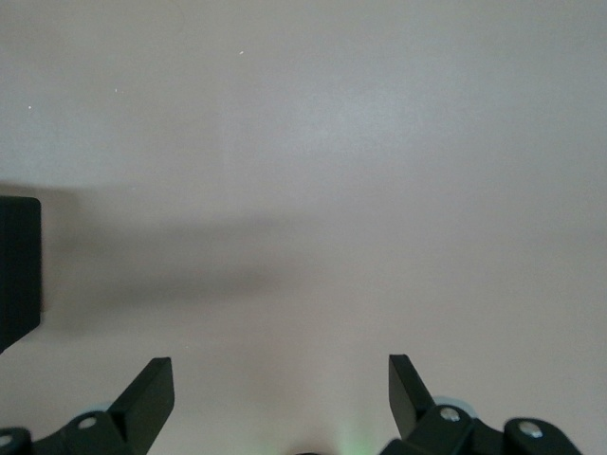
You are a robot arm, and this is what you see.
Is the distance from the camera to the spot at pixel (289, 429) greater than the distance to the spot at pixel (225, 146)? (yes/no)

yes

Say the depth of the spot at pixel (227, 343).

Approximately 0.652 metres.

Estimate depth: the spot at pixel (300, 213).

Approximately 0.612 metres.

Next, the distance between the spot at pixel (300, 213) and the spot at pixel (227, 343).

That's roughly 0.267 metres.

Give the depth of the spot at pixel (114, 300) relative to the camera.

Depth: 0.635 metres.

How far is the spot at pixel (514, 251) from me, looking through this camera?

Roughly 0.628 metres from the viewpoint.

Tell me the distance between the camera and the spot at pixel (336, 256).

It's about 0.626 metres away.

